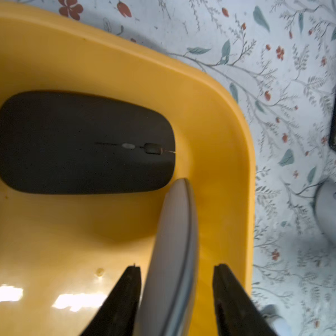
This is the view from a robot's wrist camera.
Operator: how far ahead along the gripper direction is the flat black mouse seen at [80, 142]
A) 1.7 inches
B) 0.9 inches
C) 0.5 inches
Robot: A
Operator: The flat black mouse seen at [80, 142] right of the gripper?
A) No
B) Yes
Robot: A
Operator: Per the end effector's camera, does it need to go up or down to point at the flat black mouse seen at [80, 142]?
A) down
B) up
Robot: B
